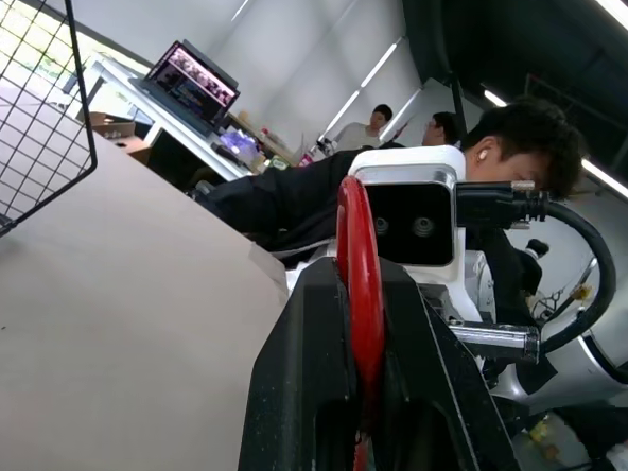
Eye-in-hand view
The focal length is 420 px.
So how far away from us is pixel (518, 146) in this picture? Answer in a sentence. Looking through the camera, pixel (518, 146) is about 32.3 in away.
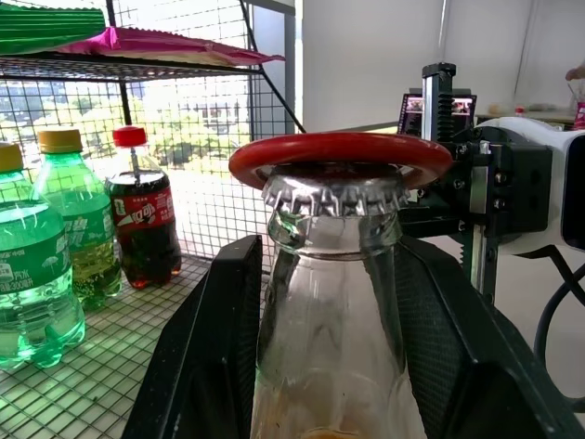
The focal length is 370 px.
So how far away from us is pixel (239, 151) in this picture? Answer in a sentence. Looking through the camera, pixel (239, 151) is about 3.1 in away.
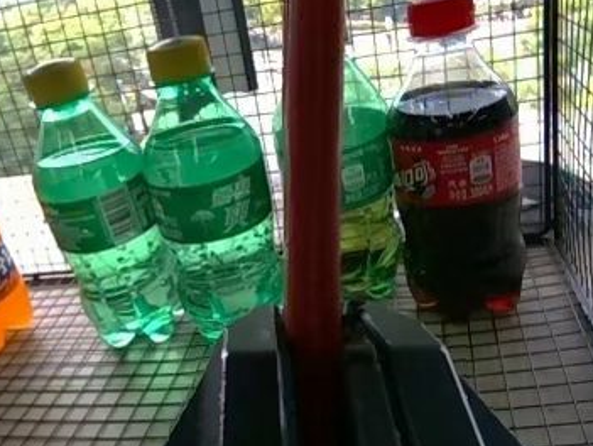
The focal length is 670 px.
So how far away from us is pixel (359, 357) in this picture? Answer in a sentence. Looking through the camera, pixel (359, 357) is about 3.1 in away.
